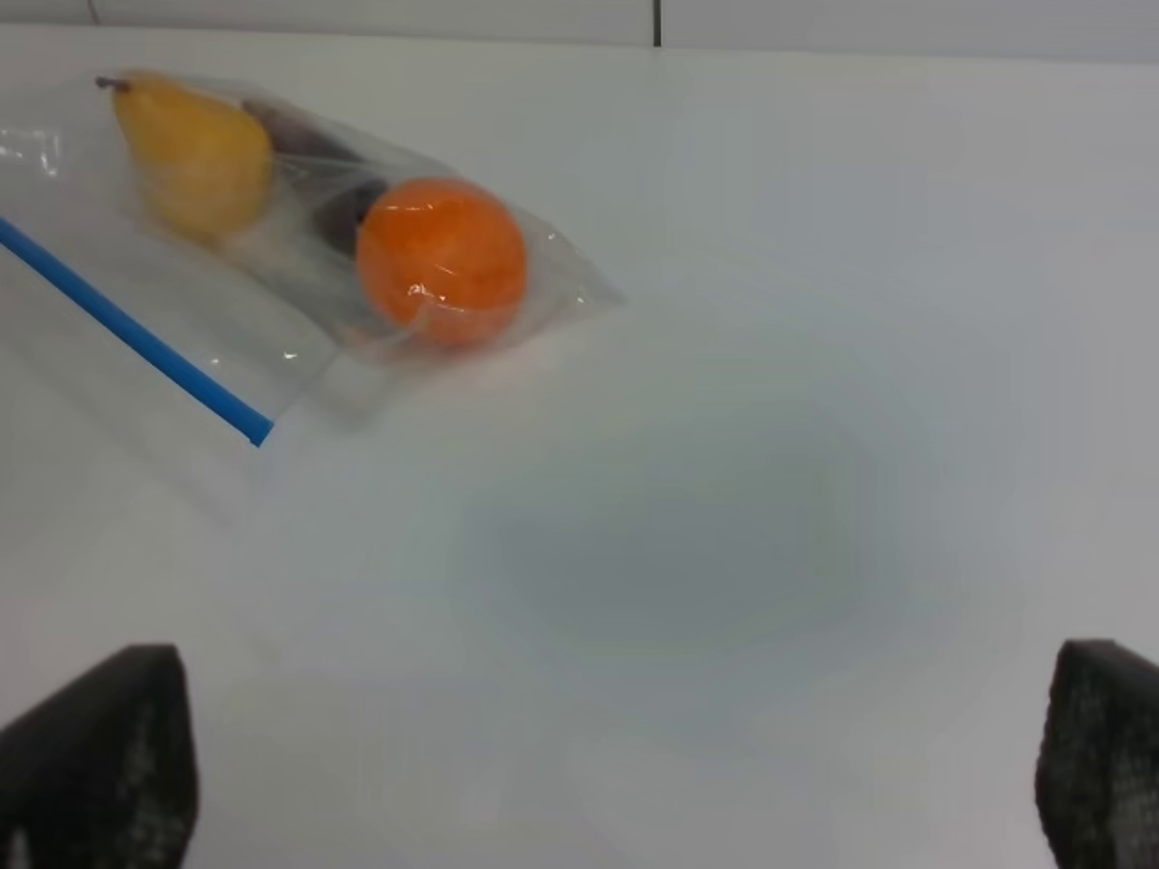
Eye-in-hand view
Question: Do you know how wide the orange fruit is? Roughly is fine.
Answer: 8 cm

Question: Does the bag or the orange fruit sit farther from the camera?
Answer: The bag

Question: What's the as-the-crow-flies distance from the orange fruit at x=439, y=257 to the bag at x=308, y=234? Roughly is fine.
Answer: 12 cm

